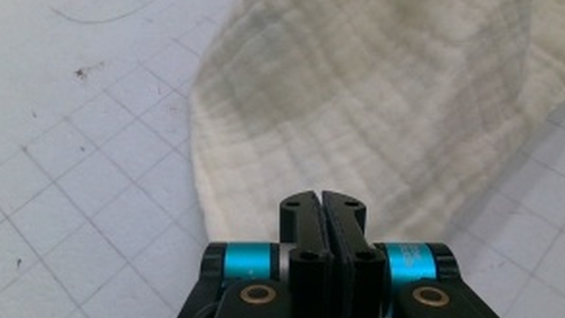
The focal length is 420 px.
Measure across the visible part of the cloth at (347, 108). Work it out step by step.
Actual size: about 13.9 cm
Edges: (191, 108), (556, 108)
Size in the image = 556 - 191 = 365 px
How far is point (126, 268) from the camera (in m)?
0.134
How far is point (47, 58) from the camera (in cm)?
19.1
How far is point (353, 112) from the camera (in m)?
0.144
